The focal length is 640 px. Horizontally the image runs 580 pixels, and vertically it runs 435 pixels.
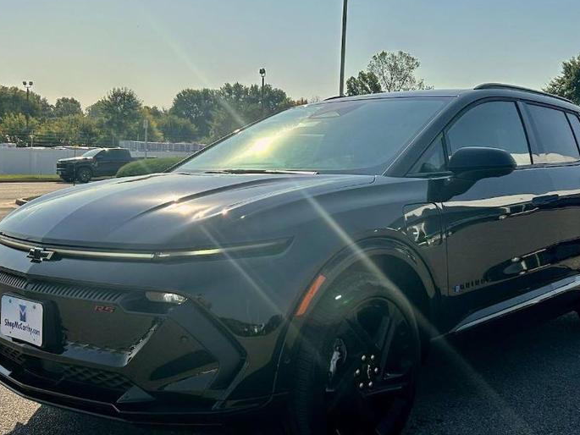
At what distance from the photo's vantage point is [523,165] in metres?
3.76

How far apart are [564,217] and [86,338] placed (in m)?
2.98

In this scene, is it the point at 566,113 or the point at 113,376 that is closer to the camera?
the point at 113,376

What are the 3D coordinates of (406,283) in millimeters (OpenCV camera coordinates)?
(531, 300, 2903)

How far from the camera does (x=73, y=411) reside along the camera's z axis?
2.33m

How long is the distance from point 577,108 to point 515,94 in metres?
1.10

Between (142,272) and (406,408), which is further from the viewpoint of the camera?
(406,408)

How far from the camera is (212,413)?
7.13 feet

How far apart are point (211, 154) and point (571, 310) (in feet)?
8.65

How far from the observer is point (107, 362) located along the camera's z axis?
7.23 feet

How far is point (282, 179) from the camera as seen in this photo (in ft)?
9.52

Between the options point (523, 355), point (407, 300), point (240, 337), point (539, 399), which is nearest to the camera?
point (240, 337)

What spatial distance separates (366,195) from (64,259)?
1238 mm

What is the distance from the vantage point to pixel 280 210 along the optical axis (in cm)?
242

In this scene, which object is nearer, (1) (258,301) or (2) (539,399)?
(1) (258,301)

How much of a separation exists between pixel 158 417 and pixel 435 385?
6.56 ft

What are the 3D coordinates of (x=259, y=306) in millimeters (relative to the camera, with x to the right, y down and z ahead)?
(-105, 309, 2211)

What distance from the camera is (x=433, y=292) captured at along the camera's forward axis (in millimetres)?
2934

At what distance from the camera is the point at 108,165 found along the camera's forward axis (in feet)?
105

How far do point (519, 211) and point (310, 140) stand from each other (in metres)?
1.23

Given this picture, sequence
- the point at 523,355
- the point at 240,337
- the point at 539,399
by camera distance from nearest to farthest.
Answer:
the point at 240,337
the point at 539,399
the point at 523,355

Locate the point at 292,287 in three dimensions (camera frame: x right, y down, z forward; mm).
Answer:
(10, 251, 2290)

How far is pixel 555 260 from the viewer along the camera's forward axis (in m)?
3.87
